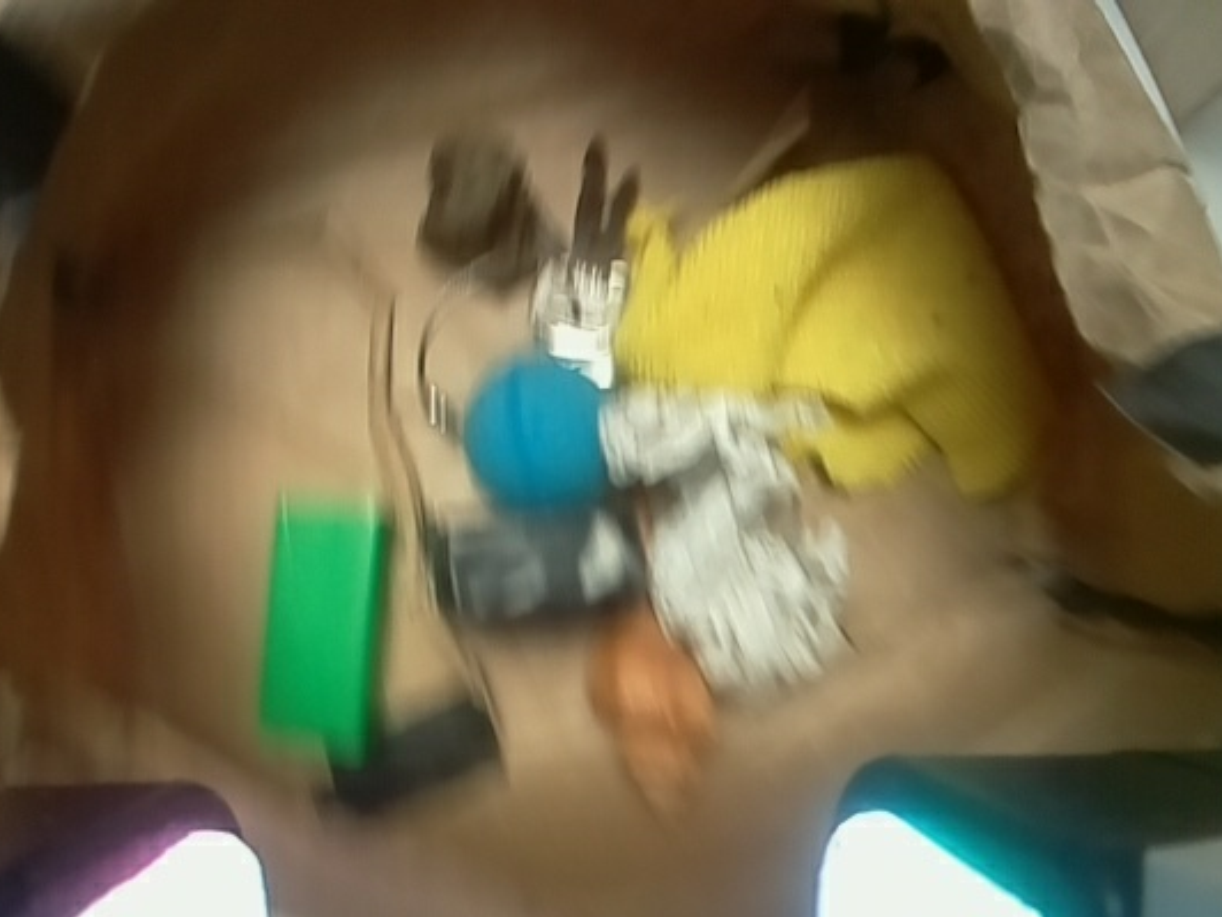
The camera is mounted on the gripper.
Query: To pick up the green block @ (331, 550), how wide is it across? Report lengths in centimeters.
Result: Roughly 3.1cm.
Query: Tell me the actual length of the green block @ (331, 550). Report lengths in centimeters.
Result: Roughly 6.6cm.
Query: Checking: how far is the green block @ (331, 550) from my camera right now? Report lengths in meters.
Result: Roughly 0.207m.
